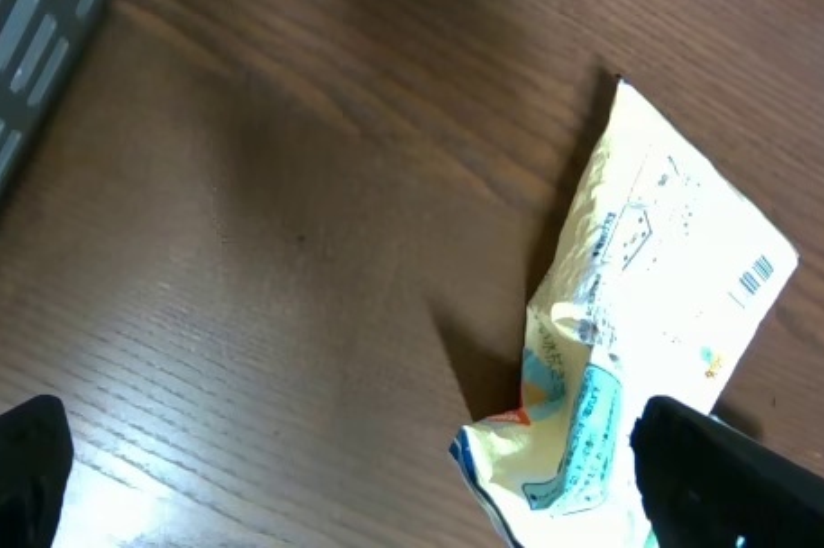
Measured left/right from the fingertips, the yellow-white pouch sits 139 millimeters to the right.
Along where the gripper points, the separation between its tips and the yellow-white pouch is 144 millimeters.
